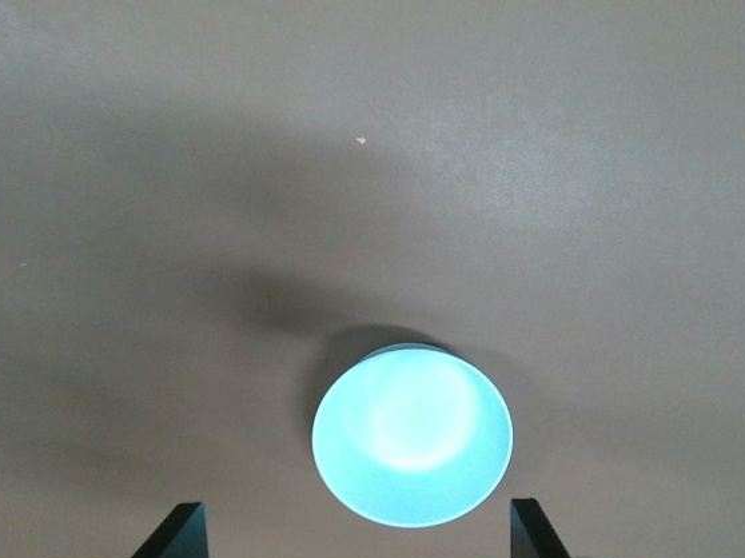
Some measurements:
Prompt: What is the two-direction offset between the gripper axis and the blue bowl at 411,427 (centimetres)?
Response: 2.5 cm to the right, 3.3 cm down

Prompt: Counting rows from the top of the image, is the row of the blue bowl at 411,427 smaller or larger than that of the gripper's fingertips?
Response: Smaller

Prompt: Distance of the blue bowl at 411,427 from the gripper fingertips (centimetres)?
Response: About 18.7 cm

